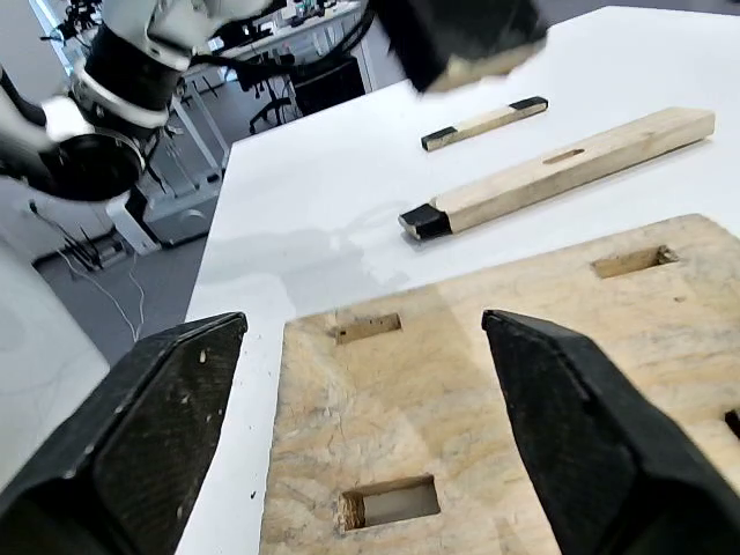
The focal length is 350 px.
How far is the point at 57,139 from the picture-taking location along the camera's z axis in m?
0.256

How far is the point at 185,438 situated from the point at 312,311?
19.7 centimetres

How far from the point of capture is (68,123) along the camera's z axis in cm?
25.7

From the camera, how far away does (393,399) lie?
0.533 ft

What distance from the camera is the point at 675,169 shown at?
10.10 inches

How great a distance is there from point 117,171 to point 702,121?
44.9 cm

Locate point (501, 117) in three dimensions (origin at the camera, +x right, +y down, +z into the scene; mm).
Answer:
(148, -199, 383)

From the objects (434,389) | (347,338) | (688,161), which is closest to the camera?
(434,389)

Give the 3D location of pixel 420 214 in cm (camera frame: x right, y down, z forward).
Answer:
(4.5, -6.9, 28.3)

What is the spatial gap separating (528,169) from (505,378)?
0.805 feet

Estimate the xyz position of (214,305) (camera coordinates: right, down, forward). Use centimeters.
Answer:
(-13.2, 0.5, 30.8)

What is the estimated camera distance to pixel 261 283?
0.311 metres

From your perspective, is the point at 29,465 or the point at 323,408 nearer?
the point at 29,465

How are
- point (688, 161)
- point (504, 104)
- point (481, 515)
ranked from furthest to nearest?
point (504, 104) → point (688, 161) → point (481, 515)

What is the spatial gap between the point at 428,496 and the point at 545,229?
203 mm

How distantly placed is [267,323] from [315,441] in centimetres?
13.0

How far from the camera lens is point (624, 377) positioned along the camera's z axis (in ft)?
0.197

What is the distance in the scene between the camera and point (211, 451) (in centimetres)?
7.9

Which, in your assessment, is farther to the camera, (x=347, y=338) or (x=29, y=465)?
(x=347, y=338)

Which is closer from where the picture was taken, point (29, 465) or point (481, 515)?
point (29, 465)

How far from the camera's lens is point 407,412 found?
0.510 feet

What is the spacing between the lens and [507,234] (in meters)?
0.263
